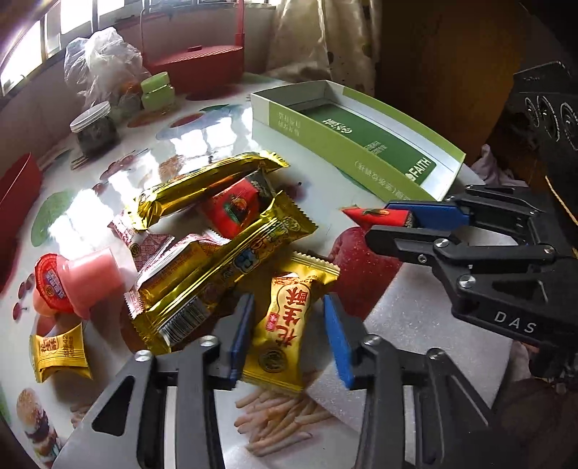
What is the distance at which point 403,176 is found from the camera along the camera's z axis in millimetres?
151

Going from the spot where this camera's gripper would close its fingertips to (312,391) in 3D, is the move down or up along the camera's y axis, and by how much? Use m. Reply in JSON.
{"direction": "down", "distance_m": 0.045}

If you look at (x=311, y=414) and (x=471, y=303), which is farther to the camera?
(x=311, y=414)

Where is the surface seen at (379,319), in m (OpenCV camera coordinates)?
(0.058, 0.048, 0.124)

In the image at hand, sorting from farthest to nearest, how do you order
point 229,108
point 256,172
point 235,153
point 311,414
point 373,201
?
point 229,108 > point 235,153 > point 373,201 > point 256,172 > point 311,414

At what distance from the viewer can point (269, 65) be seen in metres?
0.566

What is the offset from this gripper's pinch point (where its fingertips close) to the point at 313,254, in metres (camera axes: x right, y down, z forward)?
(0.018, -0.026, 0.020)

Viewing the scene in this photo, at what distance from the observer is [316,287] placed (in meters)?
0.124

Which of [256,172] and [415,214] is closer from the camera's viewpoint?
[415,214]

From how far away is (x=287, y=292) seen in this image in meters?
0.113

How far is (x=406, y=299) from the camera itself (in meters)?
0.131

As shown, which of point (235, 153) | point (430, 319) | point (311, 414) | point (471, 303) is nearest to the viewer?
point (471, 303)

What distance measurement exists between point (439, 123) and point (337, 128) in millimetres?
806

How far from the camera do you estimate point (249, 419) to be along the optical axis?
91mm

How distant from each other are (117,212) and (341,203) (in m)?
0.200

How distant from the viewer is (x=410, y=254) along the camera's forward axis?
10.0cm

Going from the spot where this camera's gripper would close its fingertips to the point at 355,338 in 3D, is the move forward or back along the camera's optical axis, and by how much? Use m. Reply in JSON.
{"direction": "back", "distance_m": 0.053}

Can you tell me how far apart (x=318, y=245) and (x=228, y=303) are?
0.073 metres

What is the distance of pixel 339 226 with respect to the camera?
0.166 meters

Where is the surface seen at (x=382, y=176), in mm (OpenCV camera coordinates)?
(80, -55, 169)

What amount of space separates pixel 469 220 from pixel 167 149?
28.4cm

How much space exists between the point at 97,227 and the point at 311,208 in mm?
192

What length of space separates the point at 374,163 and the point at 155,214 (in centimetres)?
17.3

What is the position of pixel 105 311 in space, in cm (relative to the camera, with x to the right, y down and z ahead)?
(-12.5, 4.8, 11.0)

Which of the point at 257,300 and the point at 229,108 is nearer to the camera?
the point at 257,300

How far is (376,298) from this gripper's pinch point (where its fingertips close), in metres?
0.060

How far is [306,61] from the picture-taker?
535mm
